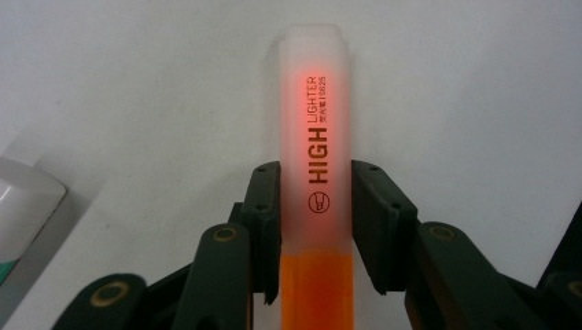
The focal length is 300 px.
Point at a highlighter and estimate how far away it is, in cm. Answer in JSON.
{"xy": [313, 59], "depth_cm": 8.6}
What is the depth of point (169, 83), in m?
0.117
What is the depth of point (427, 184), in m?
0.113
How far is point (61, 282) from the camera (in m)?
0.107
